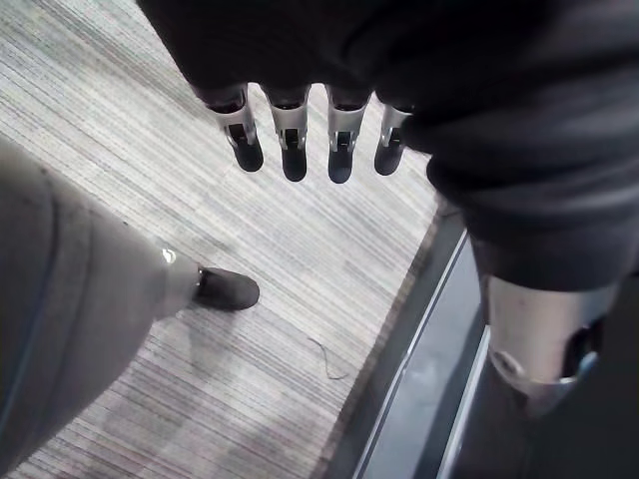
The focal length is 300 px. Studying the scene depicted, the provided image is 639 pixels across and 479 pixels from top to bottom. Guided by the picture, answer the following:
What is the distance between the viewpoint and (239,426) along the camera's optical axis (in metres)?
0.529

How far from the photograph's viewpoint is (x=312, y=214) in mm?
662

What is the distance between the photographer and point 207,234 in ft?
1.869

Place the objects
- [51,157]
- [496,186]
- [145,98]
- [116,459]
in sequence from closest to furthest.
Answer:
[496,186], [116,459], [51,157], [145,98]

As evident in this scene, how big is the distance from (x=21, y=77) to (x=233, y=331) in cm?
56.0

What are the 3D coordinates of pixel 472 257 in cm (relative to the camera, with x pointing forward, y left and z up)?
(63.2, -30.1, -2.1)

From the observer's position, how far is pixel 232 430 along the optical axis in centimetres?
52.5

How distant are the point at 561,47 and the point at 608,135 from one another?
17 mm

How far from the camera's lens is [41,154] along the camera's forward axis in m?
0.493

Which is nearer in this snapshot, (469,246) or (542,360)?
(542,360)

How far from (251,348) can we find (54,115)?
524mm

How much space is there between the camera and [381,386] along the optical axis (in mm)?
551

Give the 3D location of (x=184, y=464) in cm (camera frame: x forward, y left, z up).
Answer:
(48.8, 23.2, -34.9)

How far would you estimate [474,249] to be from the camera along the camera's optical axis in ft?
0.263

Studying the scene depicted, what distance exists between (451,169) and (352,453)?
1.857 ft

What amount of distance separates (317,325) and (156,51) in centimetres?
62.7

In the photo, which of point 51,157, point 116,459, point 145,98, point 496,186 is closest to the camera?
point 496,186

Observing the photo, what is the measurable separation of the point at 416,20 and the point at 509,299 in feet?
0.212

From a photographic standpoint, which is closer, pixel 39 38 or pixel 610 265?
pixel 610 265

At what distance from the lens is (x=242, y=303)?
0.544 m

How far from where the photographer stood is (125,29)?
57.6 cm

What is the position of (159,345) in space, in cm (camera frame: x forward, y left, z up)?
(50.6, 28.2, -16.3)
